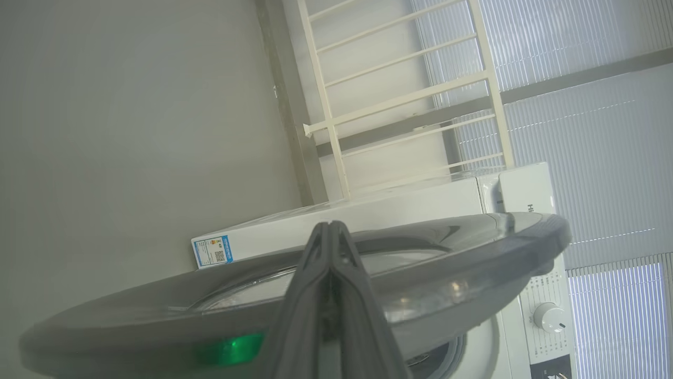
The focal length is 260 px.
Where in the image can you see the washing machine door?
[473, 262]

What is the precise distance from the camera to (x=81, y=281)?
424 millimetres

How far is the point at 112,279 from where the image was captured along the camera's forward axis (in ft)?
1.548

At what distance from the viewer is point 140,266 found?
20.69 inches
